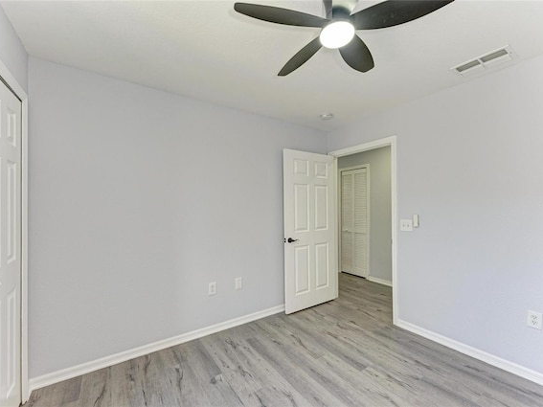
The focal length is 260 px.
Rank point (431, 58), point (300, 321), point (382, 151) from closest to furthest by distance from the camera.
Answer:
1. point (431, 58)
2. point (300, 321)
3. point (382, 151)

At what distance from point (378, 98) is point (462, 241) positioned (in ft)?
5.19

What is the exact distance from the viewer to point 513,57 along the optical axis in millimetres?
1922

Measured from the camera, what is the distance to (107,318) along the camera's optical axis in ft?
7.06

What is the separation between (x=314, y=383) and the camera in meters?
1.93

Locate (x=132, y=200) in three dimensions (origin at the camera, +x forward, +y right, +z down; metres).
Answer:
(2.27, -1.22, -0.03)

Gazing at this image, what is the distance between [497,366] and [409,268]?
98cm

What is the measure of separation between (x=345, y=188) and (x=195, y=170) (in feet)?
11.1

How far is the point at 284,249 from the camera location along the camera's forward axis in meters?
3.18

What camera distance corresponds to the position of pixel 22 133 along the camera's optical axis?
176cm

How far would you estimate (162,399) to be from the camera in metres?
1.78

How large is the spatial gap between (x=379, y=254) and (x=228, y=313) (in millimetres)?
2846

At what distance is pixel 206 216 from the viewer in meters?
2.68

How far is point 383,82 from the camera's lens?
2.31 meters

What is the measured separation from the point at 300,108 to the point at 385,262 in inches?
117

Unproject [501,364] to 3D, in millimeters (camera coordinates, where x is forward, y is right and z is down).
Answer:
(2091, 1852, 1296)

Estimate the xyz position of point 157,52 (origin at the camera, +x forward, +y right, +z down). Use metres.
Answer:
(1.85, -0.81, -1.08)

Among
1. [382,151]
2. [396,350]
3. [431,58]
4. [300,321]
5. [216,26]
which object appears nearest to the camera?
[216,26]

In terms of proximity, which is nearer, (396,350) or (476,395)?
(476,395)

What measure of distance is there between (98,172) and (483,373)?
3457 mm

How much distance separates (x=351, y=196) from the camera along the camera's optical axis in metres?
4.99

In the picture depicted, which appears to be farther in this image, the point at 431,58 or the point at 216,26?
the point at 431,58

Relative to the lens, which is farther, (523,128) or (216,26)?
(523,128)
